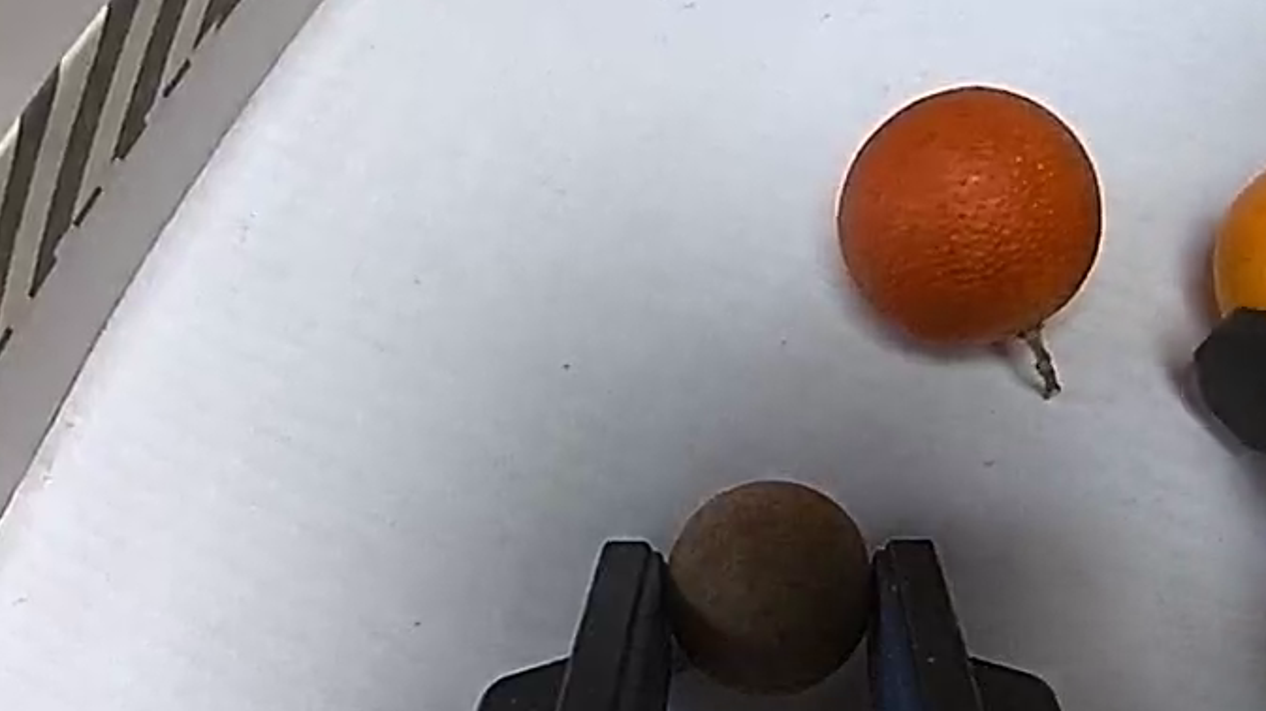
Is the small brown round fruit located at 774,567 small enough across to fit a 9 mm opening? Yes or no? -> no
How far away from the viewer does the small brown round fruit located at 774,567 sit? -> 111 mm
